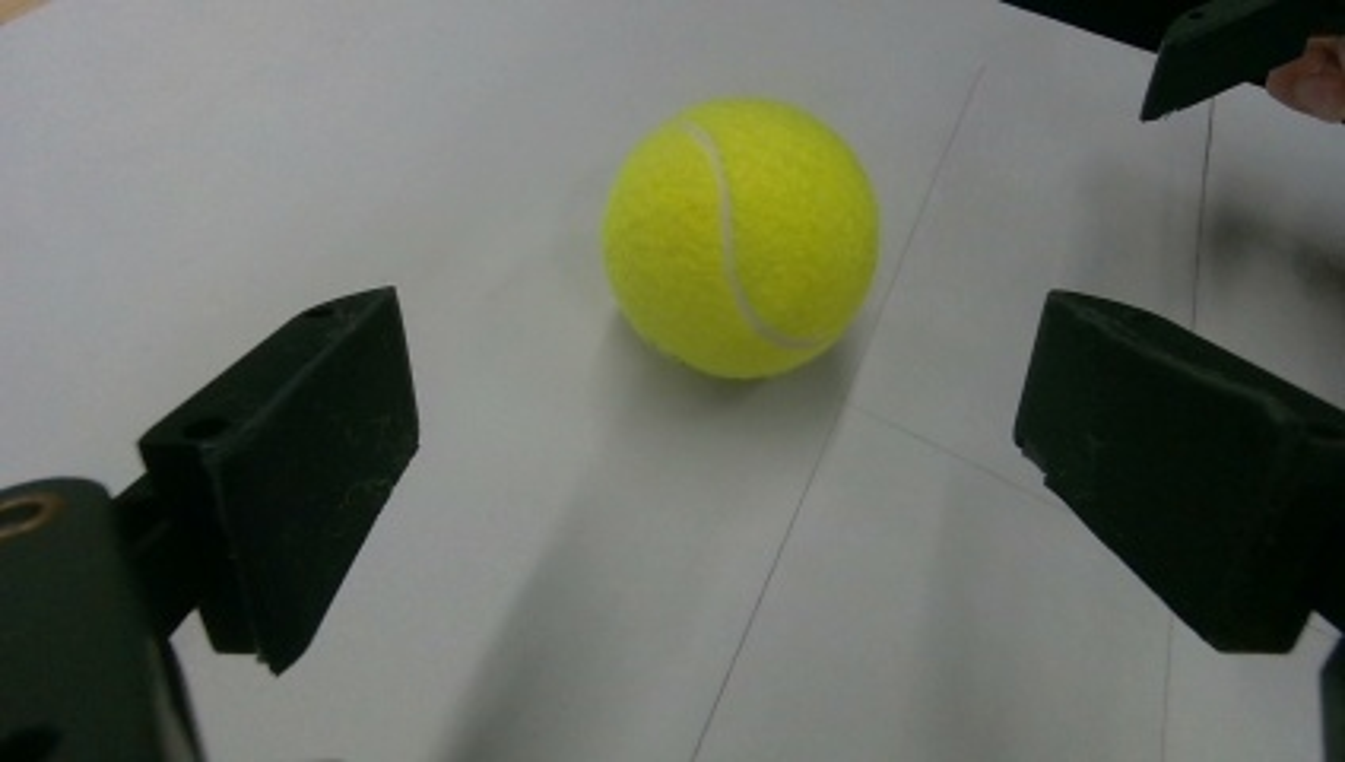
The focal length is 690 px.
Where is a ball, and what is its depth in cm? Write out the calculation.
Location: (740, 239)
Edge pixels: (739, 100), (739, 379)
Size in pixels = 379 − 100 = 279 px
Physical size ≈ 6.2 cm
Distance = focal length × physical size ÷ size in pixels = 690 × 6.2 ÷ 279 = 15.3 cm
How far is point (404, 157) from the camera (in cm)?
21.8
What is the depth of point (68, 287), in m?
0.18
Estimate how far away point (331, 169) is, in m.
0.21
